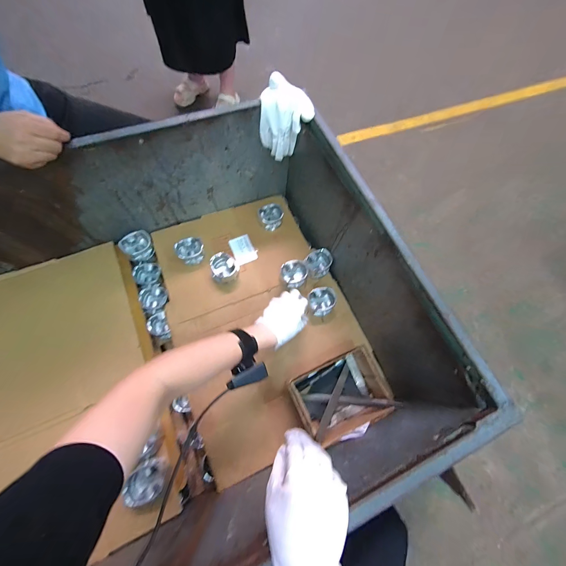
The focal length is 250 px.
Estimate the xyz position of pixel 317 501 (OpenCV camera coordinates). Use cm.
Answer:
(4.0, 25.6, 29.8)

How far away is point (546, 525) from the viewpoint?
887 mm

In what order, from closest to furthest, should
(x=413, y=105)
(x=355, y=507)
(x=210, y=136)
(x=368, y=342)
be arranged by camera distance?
(x=355, y=507), (x=210, y=136), (x=368, y=342), (x=413, y=105)

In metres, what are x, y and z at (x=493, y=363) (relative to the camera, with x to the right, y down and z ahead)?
(0.858, 0.329, 1.035)

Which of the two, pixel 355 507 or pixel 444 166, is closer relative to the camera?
pixel 355 507

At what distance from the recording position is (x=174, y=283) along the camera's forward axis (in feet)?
2.356

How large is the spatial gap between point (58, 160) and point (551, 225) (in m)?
2.068

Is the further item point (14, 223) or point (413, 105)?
point (413, 105)

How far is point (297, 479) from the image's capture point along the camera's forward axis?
0.304 meters

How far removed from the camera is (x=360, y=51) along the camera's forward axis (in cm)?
139.9

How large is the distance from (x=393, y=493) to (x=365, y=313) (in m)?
0.404

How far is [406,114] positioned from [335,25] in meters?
0.666

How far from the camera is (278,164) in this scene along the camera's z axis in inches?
29.48

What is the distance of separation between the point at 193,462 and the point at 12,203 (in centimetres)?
71.4

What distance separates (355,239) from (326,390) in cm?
36.5

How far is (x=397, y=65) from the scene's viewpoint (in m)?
1.416

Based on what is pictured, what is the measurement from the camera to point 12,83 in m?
0.530

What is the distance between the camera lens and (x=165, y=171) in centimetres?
61.2

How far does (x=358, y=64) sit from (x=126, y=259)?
162.0cm

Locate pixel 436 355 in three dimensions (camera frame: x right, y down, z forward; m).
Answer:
(0.275, 0.130, 0.453)

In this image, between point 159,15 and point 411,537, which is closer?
point 411,537

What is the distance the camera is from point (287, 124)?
59.8 cm

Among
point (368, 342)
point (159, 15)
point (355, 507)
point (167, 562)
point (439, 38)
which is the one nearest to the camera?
point (355, 507)
